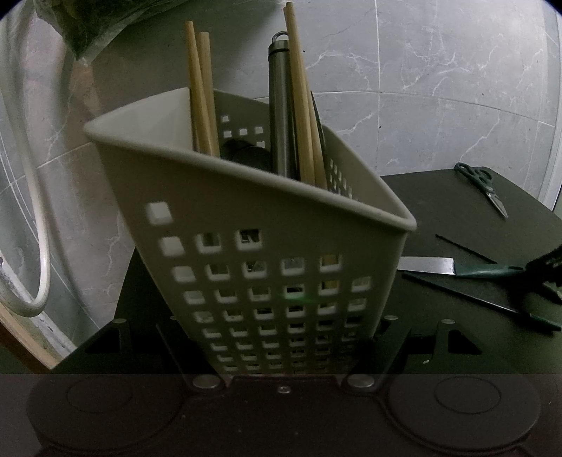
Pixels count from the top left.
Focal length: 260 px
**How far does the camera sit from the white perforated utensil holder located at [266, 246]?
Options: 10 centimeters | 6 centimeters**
6 centimeters

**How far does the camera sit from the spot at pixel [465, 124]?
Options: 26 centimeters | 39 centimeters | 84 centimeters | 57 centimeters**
39 centimeters

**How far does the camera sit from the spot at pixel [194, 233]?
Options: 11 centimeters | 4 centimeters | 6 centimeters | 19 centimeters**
6 centimeters

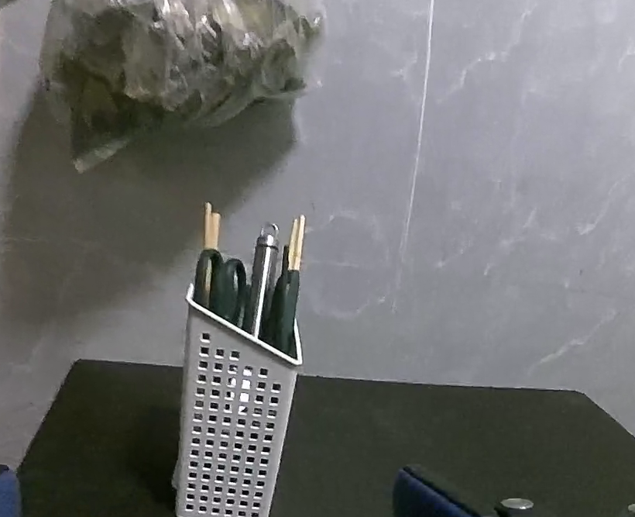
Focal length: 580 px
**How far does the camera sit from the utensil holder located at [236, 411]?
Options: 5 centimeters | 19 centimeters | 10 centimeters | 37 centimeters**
37 centimeters

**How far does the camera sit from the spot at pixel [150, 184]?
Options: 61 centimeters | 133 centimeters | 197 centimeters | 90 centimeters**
61 centimeters

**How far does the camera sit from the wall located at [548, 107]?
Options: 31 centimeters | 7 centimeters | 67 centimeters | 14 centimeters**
67 centimeters

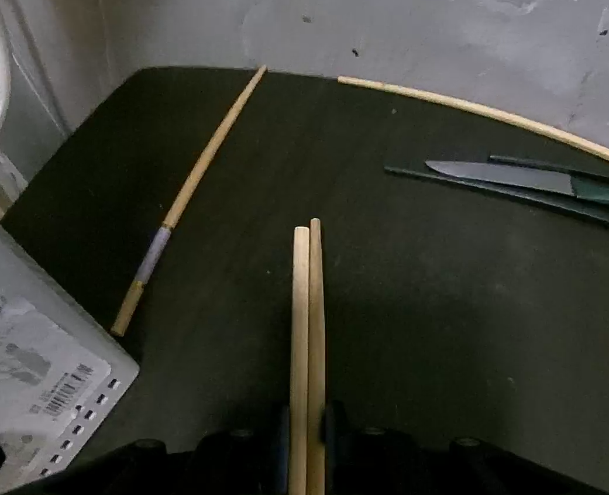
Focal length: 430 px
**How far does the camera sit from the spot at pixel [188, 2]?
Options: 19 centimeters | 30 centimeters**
30 centimeters

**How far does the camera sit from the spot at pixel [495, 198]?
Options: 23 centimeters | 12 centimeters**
23 centimeters

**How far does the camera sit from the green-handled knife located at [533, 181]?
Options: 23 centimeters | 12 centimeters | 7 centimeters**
23 centimeters

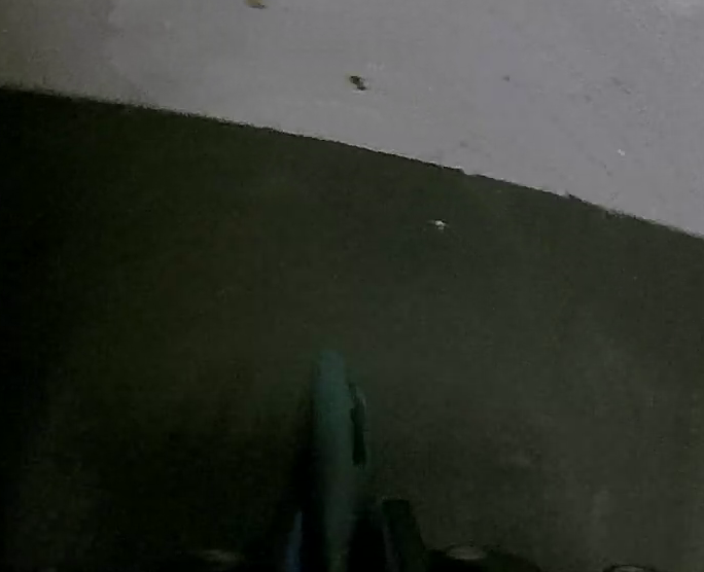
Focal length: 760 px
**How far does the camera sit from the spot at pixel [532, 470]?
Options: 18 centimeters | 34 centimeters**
18 centimeters

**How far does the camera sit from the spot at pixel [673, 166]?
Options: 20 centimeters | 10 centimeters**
20 centimeters

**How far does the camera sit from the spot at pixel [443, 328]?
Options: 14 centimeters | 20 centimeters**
20 centimeters

